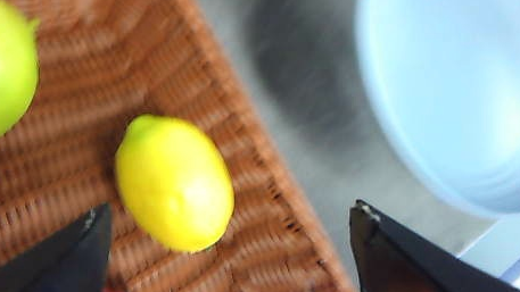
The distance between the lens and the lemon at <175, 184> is 26.3 cm.
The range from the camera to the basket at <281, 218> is 29.7 cm.
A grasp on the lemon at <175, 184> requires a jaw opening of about 6.3 cm.
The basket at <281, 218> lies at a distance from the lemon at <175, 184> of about 7.1 cm.
